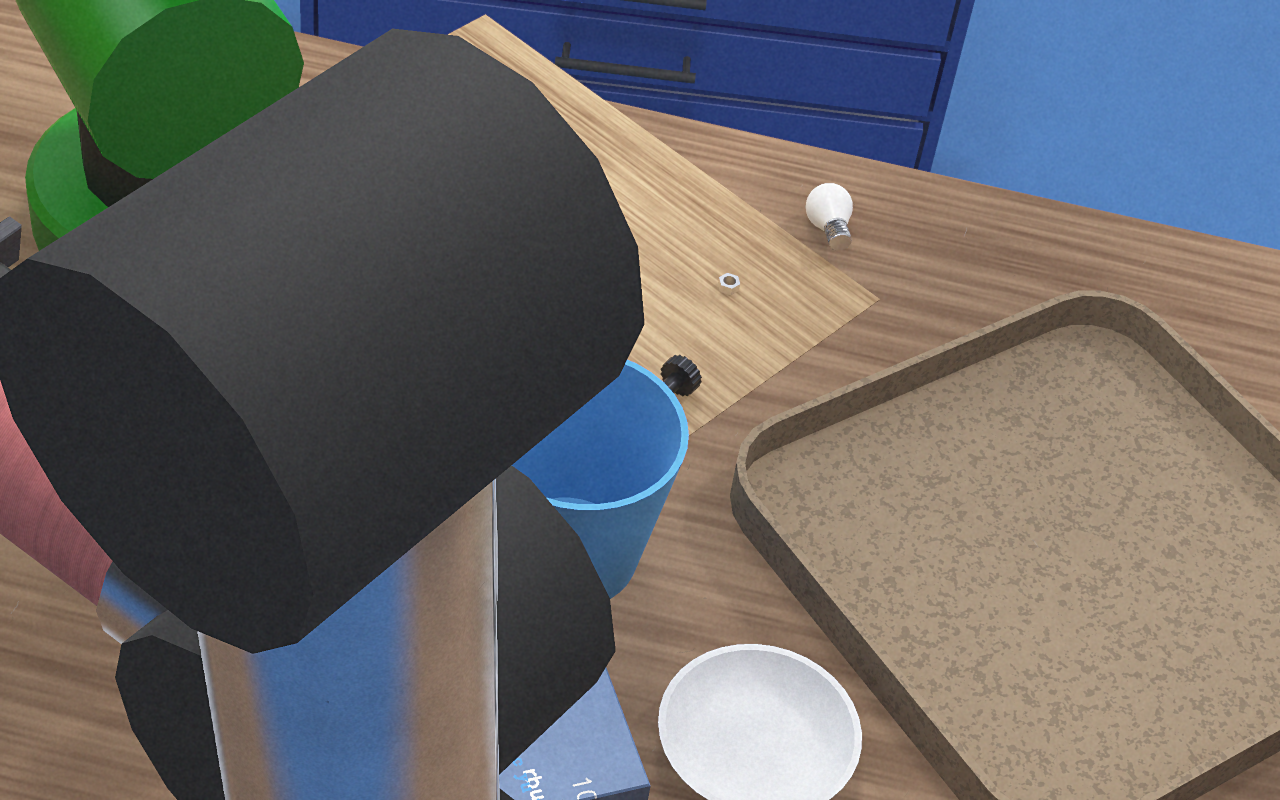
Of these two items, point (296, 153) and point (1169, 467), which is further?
point (1169, 467)

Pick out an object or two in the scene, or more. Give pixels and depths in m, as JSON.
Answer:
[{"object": "bowl", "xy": [759, 726], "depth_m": 0.912}, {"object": "nut", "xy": [729, 280], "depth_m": 1.091}]

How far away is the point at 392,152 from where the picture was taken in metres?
0.46

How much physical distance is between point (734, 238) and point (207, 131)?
0.910 feet

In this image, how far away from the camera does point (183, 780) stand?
63.6cm

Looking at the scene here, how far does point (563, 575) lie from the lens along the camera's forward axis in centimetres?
62.5

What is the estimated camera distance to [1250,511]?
1021 millimetres

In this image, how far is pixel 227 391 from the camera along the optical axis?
0.42m

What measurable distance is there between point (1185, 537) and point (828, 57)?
1.35 m

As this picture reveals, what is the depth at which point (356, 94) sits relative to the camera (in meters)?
0.47

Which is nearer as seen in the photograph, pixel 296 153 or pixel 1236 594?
pixel 296 153

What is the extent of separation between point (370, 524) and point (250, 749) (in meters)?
0.13

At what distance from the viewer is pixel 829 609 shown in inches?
37.07

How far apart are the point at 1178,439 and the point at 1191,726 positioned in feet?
0.54

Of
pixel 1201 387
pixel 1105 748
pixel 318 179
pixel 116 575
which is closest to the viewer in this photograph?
pixel 318 179

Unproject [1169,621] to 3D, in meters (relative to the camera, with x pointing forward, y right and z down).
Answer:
(0.972, 0.234, 0.098)

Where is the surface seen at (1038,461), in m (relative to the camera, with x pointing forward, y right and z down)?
(1.029, 0.186, 0.029)

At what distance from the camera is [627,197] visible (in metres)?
1.13
